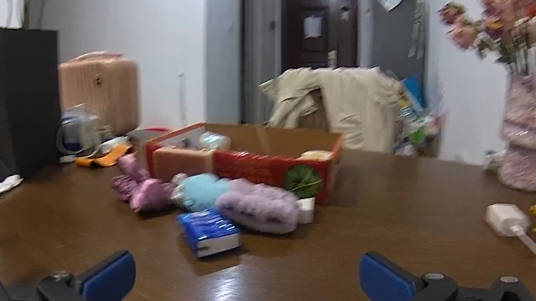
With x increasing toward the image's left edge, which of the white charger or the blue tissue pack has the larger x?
the blue tissue pack
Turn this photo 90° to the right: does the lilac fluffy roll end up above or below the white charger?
above
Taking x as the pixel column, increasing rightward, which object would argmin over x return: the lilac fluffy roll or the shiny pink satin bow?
the shiny pink satin bow
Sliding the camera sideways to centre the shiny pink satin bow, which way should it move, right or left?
left
